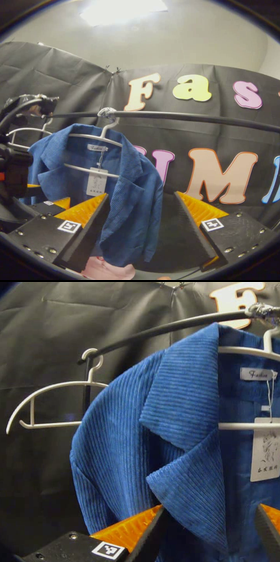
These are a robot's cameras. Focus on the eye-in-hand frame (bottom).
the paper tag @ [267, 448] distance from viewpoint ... 16 cm.
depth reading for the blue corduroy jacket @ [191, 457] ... 12 cm.
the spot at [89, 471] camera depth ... 16 cm.
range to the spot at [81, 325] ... 57 cm.
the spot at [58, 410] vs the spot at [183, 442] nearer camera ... The spot at [183, 442].
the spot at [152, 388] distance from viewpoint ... 14 cm.
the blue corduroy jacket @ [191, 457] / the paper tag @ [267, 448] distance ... 12 cm.
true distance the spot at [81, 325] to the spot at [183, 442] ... 67 cm.
